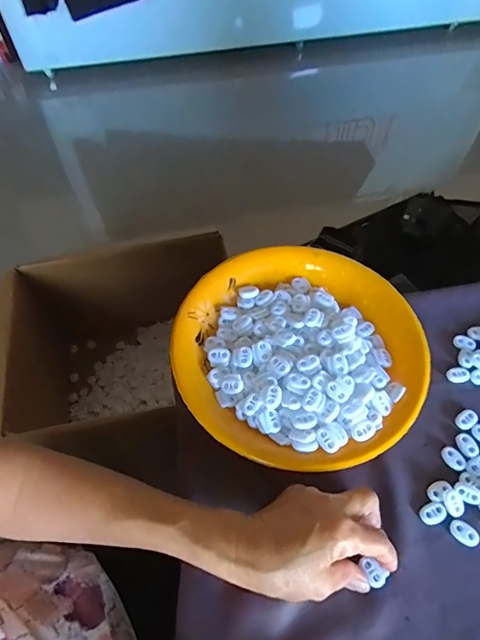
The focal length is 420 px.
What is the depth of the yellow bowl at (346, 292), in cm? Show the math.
Endpoints: (169, 358), (431, 360)
Real size ≈ 26.2 cm
Apparent size = sqrt((431 - 169)^2 + (360 - 358)^2) = 262 px
Depth = focal length * real size / apparent size = 420 * 26.2 / 262 = 42.0 cm
